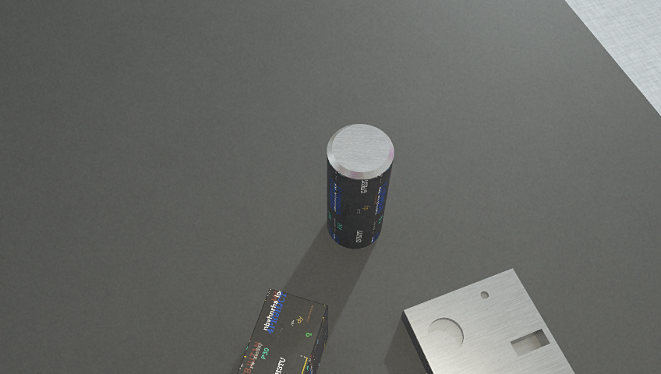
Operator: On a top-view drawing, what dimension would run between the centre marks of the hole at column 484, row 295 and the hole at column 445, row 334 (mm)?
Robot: Approximately 52 mm
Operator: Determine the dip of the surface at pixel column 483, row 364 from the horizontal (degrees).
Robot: Approximately 0 degrees
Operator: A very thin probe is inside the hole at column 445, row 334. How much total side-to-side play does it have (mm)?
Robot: Approximately 30 mm
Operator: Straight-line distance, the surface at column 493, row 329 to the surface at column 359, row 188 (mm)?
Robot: Approximately 171 mm
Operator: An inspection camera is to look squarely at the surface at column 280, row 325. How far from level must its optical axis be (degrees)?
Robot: Approximately 90 degrees
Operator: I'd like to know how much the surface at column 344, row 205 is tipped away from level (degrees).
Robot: Approximately 90 degrees
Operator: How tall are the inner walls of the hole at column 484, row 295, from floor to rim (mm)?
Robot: Approximately 5 mm
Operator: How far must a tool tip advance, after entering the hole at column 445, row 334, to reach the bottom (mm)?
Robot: Approximately 5 mm
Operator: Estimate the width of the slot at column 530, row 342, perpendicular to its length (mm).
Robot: Approximately 14 mm
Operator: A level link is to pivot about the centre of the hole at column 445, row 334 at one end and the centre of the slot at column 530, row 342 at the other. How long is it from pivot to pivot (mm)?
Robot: Approximately 71 mm
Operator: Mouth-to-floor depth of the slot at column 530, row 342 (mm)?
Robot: Approximately 18 mm
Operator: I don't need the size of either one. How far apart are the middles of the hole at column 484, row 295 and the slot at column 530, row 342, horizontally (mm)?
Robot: Approximately 53 mm
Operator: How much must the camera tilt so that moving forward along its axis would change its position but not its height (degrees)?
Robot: Approximately 59 degrees
